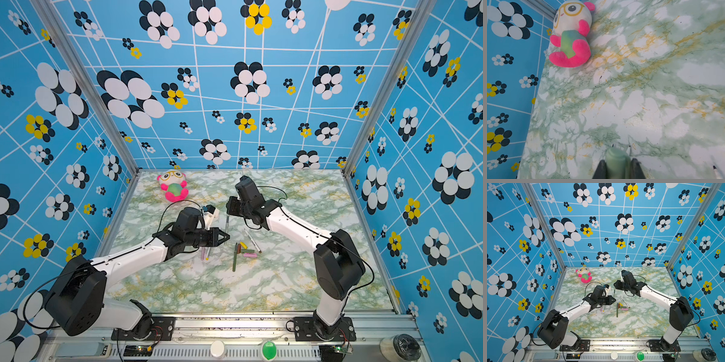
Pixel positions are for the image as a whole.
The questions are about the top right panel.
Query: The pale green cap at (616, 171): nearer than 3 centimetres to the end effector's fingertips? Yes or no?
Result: Yes
